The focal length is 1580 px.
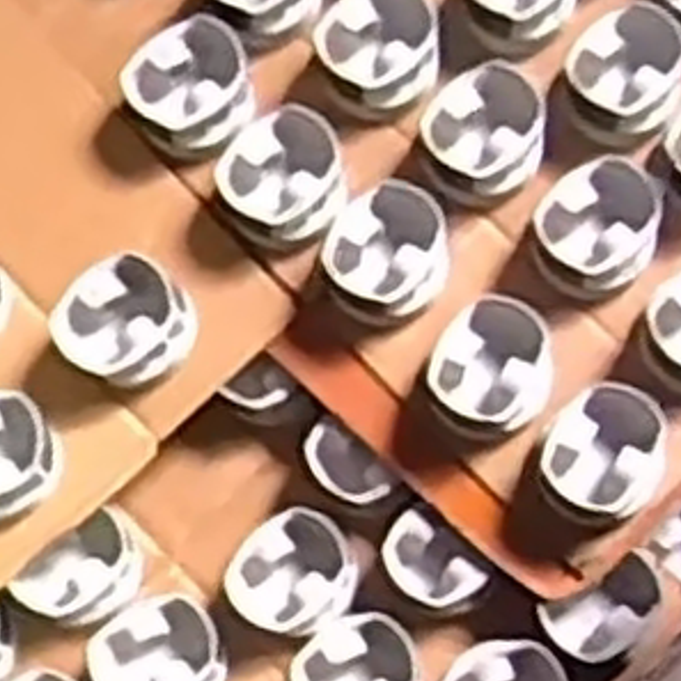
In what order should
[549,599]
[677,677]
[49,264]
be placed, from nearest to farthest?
[677,677]
[549,599]
[49,264]

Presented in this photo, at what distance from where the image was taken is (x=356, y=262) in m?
0.974

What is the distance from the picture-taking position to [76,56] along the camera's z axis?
106.2cm

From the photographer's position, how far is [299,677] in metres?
0.949

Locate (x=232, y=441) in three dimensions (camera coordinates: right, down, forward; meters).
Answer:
(-0.069, 0.065, 1.023)

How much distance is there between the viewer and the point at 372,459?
981 millimetres

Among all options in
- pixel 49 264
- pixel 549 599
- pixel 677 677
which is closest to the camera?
pixel 677 677

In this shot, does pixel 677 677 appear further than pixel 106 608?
No

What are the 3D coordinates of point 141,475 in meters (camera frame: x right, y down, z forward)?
(-0.126, 0.086, 1.013)

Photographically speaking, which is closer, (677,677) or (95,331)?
(677,677)

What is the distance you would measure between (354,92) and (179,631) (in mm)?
349

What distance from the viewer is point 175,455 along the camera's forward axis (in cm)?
101.2

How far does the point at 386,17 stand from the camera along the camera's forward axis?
3.305 feet

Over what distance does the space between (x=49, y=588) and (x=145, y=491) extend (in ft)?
0.274

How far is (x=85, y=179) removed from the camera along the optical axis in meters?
1.029

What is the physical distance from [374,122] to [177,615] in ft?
1.084

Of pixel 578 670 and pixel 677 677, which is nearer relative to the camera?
pixel 677 677

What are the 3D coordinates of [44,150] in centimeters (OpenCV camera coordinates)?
(-18.6, -11.9, 103.7)

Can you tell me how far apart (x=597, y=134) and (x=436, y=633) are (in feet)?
1.062

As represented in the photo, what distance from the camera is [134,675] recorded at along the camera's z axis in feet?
3.159

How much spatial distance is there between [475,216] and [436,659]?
276 millimetres

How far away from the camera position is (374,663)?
94.2 cm

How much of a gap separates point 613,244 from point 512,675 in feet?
0.874
